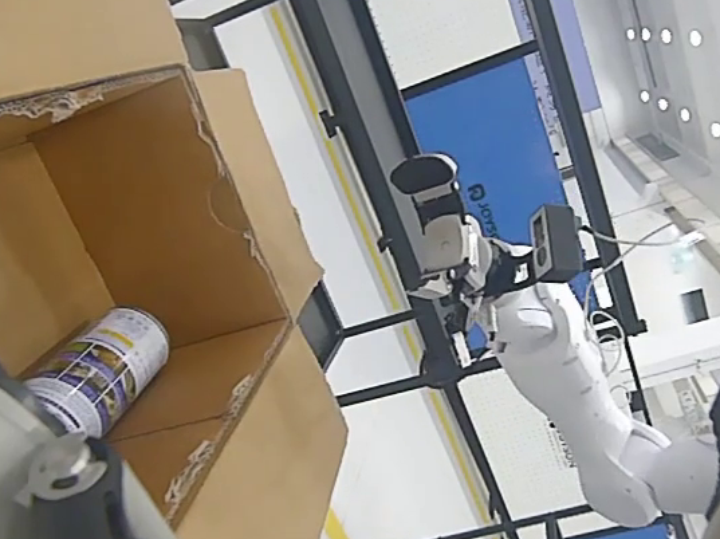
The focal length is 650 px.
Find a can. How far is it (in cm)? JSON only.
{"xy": [106, 365], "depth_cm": 46.0}
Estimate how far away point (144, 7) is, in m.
0.446
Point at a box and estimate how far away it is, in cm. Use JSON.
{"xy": [34, 164], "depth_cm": 52.0}
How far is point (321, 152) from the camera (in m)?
3.330
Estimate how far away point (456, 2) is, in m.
2.984
